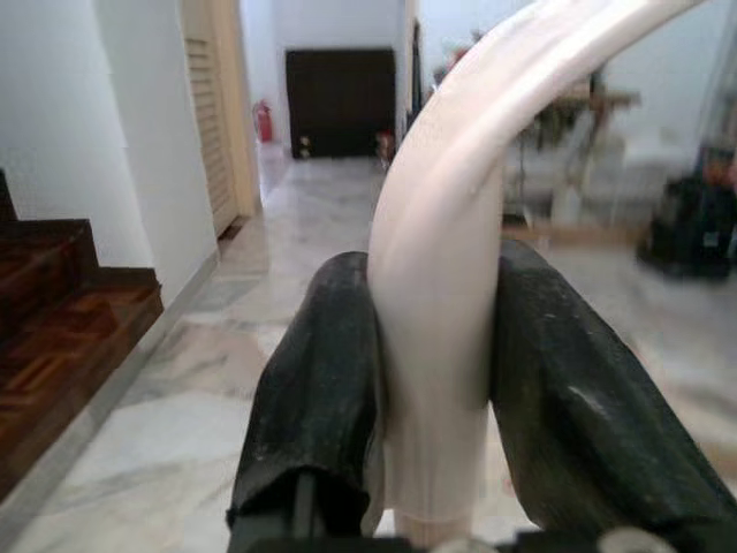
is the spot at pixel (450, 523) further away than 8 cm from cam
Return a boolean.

true

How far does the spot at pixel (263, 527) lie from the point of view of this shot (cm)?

9.1 cm

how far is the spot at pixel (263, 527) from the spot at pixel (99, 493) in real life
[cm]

116.2 cm

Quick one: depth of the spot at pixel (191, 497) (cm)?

100.8 cm

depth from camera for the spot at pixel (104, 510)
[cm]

98.1 cm

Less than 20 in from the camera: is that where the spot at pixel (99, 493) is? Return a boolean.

false

